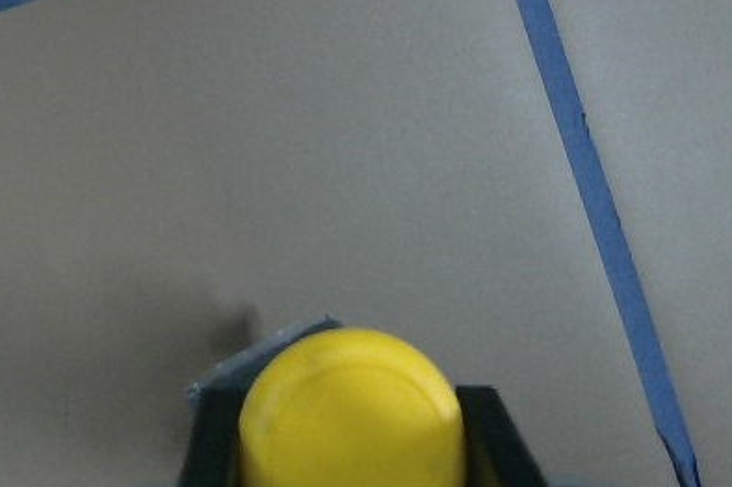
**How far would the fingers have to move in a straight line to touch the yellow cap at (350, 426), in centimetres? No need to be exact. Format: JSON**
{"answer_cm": 2}

